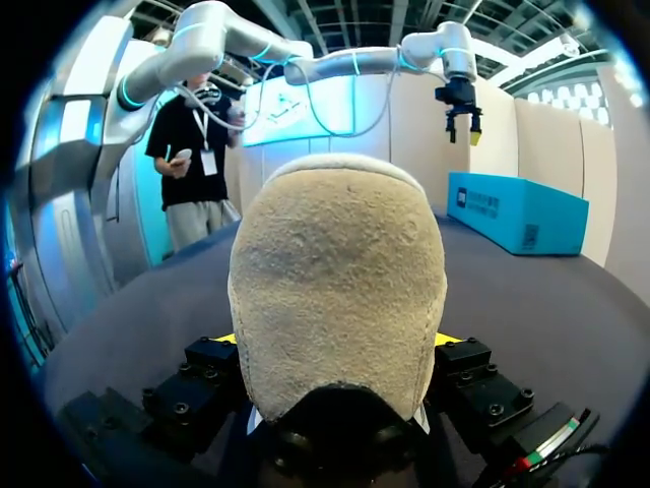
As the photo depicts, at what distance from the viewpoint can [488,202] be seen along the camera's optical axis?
1.258 feet

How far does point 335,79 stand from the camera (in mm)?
1310

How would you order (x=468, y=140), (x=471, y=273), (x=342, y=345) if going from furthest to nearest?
(x=468, y=140) > (x=471, y=273) > (x=342, y=345)

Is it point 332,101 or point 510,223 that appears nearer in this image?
point 510,223

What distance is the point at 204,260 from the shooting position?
29.9cm

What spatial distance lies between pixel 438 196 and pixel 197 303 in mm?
1869

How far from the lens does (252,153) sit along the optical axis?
1.922m

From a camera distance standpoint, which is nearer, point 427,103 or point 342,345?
point 342,345

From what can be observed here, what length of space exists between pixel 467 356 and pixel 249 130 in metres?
2.130

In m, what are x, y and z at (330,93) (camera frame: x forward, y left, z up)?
(1.366, 0.068, 1.249)

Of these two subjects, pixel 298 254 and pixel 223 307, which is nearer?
pixel 298 254

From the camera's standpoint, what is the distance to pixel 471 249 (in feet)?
1.078

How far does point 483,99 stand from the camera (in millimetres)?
1133

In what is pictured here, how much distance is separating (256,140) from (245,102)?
1.552 feet

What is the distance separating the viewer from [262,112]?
153.8 cm

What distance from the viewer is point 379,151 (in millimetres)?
1753

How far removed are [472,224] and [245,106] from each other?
209.9 centimetres

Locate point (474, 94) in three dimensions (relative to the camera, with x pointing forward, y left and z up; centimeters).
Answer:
(35.8, -35.3, 40.6)

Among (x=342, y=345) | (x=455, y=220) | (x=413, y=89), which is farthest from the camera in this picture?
(x=413, y=89)

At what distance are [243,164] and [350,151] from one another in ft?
3.797

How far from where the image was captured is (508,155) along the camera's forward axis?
1.337 meters

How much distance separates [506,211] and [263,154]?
2.111 m

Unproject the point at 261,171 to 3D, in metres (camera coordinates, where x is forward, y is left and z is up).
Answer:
(1.970, 0.789, 0.802)
